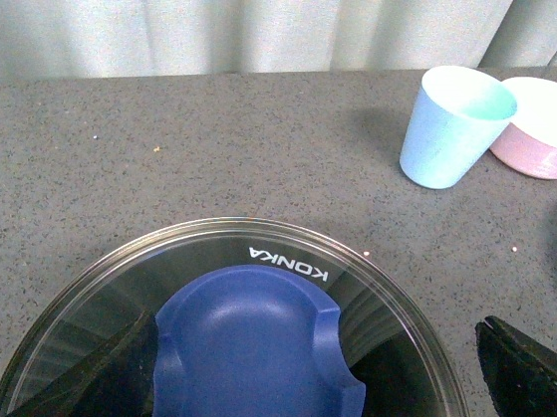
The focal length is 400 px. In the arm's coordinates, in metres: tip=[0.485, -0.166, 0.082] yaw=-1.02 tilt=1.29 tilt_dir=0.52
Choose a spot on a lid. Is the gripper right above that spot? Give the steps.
Lid: at (126, 279)
Spot straight below the gripper: (303, 352)
Error right in the image ≈ -0.067 m
Error up in the image ≈ 0.050 m
Image right, in the arm's axes = (cos(yaw), sin(yaw)) = (cos(-1.02), sin(-1.02)) = (0.523, -0.852)
Image up, in the arm's axes = (-sin(yaw), cos(yaw)) = (0.852, 0.523)
Move = error right · image right + error up · image up = -0.067 · (0.523, -0.852) + 0.050 · (0.852, 0.523) = (0.008, 0.083) m
Target = tip + move = (0.485, -0.166) + (0.008, 0.083) = (0.493, -0.083) m
Distance to move = √(0.008² + 0.083²) = 0.083 m
Lined up (within 0.02 m)? 0.083 ≥ 0.02, so no
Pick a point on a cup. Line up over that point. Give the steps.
Cup: at (435, 144)
Spot straight below the gripper: (303, 352)
Error right in the image ≈ 0.125 m
Error up in the image ≈ 0.220 m
Image right, in the arm's axes = (cos(yaw), sin(yaw)) = (cos(-1.02), sin(-1.02)) = (0.523, -0.852)
Image up, in the arm's axes = (-sin(yaw), cos(yaw)) = (0.852, 0.523)
Move = error right · image right + error up · image up = 0.125 · (0.523, -0.852) + 0.220 · (0.852, 0.523) = (0.253, 0.009) m
Target = tip + move = (0.485, -0.166) + (0.253, 0.009) = (0.738, -0.157) m
Distance to move = √(0.253² + 0.009²) = 0.253 m
Lined up already (within 0.02 m)? 0.253 ≥ 0.02, so no
